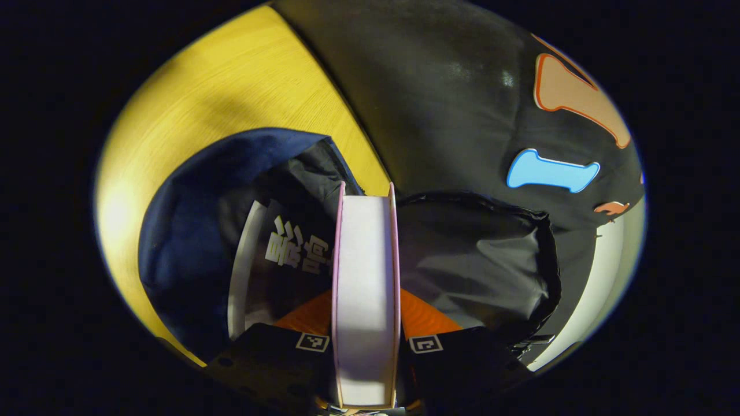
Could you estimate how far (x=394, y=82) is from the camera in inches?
8.37

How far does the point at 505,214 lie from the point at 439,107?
209mm

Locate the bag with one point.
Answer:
(185, 225)

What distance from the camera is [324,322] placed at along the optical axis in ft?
0.280

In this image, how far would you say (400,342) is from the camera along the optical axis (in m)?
0.076

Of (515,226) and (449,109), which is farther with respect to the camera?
(449,109)

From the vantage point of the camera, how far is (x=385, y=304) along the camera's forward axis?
0.095 metres

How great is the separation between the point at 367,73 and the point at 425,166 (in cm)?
27.7

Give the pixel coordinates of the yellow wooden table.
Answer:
[231, 81]

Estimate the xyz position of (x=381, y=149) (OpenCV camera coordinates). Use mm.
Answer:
(26, -162, 406)

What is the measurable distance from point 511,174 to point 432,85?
296 mm

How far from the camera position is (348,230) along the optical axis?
0.395ft

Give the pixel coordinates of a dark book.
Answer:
(289, 254)

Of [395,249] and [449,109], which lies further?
[449,109]

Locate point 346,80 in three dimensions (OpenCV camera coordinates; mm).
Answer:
(-38, -241, 229)

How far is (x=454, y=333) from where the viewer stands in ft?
0.208

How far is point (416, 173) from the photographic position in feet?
1.499

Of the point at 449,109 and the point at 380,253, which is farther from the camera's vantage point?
the point at 449,109

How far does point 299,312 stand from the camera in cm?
9.4

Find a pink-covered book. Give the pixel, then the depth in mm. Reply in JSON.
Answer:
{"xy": [365, 271], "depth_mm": 107}

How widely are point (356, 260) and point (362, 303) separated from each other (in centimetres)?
3.1
